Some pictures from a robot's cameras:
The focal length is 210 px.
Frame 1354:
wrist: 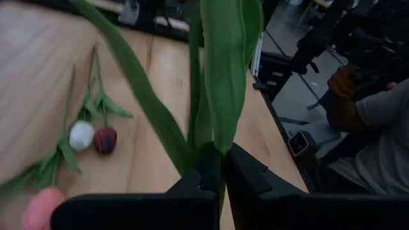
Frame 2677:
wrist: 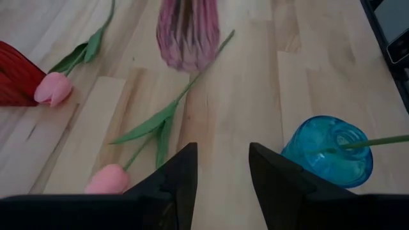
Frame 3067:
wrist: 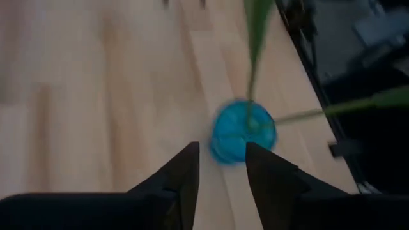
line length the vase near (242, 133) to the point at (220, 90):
5.2 inches
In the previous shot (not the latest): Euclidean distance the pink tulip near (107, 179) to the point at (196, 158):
6.6 inches
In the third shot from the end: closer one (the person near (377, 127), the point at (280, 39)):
the person near (377, 127)
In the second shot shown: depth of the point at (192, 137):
10.7 inches
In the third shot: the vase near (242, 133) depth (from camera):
8.2 inches
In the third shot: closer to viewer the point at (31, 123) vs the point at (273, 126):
the point at (273, 126)
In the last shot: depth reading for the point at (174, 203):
2.1 inches
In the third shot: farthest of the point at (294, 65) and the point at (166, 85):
the point at (294, 65)
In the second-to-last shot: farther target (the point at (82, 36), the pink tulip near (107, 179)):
the point at (82, 36)
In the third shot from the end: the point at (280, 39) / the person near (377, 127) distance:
151.4 inches
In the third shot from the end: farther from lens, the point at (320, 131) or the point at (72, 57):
the point at (320, 131)
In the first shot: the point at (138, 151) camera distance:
13.8 inches
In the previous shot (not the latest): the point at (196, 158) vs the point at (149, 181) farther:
the point at (196, 158)
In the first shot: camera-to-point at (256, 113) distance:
21.2 inches
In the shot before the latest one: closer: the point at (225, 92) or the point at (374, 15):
the point at (225, 92)
